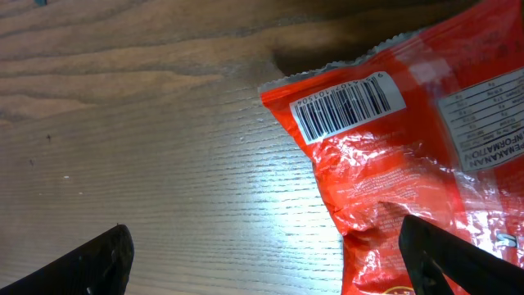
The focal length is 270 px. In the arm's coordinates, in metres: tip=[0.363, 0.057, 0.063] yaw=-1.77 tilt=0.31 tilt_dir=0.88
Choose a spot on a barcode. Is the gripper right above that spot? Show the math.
Barcode: at (354, 102)
Where the gripper would land: (292, 169)
Offset right in the picture: about 0.029 m
Offset up in the picture: about 0.047 m
Picture right, in the arm's axes = (cos(yaw), sin(yaw)) = (cos(-1.77), sin(-1.77)) = (-0.198, -0.980)
Picture up, in the arm's axes = (-sin(yaw), cos(yaw)) = (0.980, -0.198)
Move = offset right * picture right + offset up * picture up = 0.029 * (-0.198, -0.980) + 0.047 * (0.980, -0.198) = (0.040, -0.038) m
New position = tip + move = (0.363, 0.057) + (0.040, -0.038) = (0.403, 0.019) m
Distance to move = sqrt(0.040^2 + (-0.038)^2) = 0.055 m
Lined up (within 0.02 m)? 0.055 >= 0.02, so no
